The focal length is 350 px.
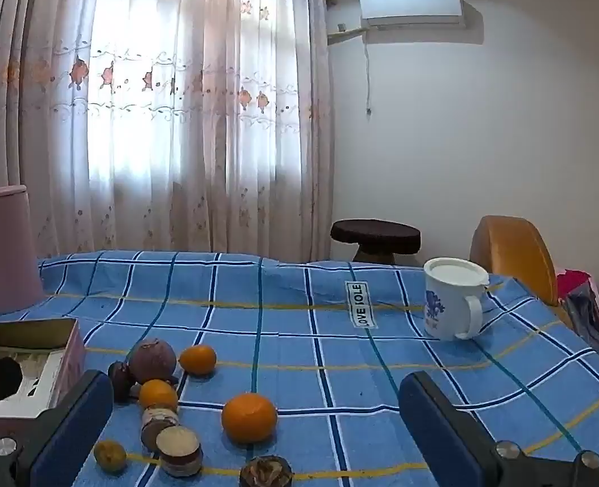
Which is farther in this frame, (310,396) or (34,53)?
(34,53)

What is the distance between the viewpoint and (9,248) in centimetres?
43.3

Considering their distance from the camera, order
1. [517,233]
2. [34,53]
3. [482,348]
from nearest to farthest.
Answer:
[482,348] → [34,53] → [517,233]

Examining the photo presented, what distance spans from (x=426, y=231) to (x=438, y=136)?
716 millimetres

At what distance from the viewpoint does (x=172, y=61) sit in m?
1.373

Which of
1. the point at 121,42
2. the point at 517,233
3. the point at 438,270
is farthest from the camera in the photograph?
the point at 517,233

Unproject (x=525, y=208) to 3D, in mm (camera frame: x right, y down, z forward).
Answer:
(1633, -284, 2099)

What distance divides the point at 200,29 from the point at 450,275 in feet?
5.166

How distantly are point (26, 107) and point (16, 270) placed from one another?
79.6 cm

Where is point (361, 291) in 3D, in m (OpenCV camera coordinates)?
(0.100, 0.075, 0.544)

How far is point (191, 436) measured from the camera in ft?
0.739

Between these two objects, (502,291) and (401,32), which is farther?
(401,32)

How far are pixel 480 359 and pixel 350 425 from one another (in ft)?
0.740

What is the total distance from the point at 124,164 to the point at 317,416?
4.380ft

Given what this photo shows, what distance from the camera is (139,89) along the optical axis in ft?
4.131

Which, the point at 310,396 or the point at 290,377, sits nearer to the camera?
the point at 310,396

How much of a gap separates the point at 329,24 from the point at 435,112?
3.754ft

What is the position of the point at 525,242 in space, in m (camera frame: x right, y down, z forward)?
(0.955, -0.025, 1.233)

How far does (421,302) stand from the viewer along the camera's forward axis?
0.537 meters

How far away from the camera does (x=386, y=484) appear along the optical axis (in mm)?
212

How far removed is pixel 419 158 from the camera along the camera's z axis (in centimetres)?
244.7

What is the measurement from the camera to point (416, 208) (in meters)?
2.521

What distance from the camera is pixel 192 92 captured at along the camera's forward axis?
4.795ft
